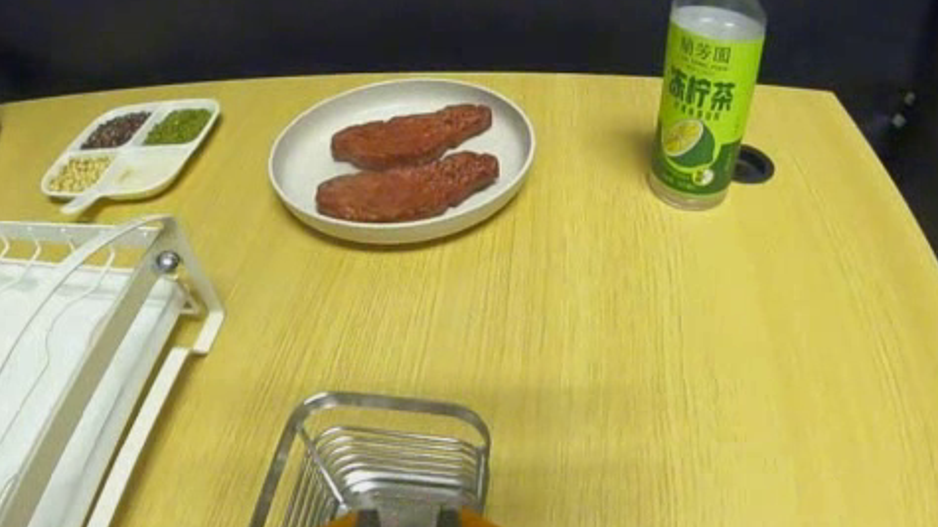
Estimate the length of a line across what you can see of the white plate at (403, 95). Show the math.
Real size ≈ 19.6 cm
Opposite edges: (269, 161), (530, 161)
Size in the image = 530 − 269 = 261 px
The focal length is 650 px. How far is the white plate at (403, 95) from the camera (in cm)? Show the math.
Distance from the camera = focal length × real size ÷ size in the image = 650 × 19.6 ÷ 261 = 48.8 cm
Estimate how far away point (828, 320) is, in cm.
32.7
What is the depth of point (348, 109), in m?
0.524
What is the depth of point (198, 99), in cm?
57.9
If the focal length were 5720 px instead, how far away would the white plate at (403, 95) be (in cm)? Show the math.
Distance from the camera = focal length × real size ÷ size in the image = 5720 × 19.6 ÷ 261 = 429.5 cm
